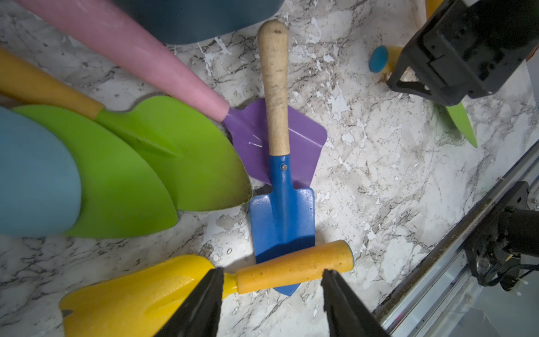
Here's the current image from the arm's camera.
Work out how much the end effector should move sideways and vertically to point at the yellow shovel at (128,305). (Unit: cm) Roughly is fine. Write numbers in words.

Left: nine centimetres, then down: three centimetres.

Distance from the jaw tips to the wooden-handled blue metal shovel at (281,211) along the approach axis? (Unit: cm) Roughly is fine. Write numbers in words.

Seven centimetres.

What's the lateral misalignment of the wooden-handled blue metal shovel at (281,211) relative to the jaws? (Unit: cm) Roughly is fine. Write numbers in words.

Right: one centimetre.

